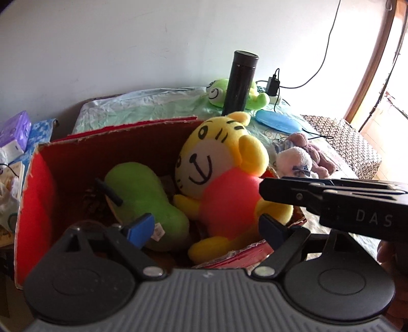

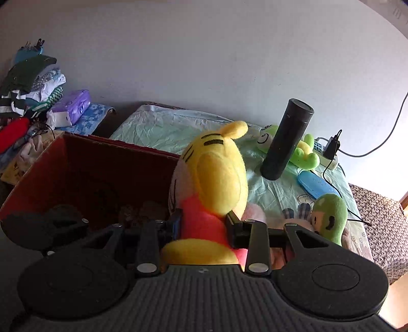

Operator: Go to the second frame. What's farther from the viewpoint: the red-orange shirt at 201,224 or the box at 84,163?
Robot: The box.
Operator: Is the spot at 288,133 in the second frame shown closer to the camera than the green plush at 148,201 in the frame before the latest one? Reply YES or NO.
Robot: NO.
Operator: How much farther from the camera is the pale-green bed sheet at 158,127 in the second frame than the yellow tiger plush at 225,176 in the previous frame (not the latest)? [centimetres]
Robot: 33.0 cm.
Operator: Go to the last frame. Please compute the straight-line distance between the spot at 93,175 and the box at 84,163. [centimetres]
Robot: ~2.9 cm.
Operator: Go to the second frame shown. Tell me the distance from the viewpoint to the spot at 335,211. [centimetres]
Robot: ~27.6 cm.
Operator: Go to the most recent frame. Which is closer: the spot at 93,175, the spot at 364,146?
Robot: The spot at 93,175.
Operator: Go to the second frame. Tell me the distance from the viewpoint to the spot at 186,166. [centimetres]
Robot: ~15.1 cm.
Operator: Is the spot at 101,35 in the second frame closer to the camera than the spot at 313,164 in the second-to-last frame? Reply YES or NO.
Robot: NO.
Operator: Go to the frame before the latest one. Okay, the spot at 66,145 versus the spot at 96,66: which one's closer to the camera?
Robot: The spot at 66,145.
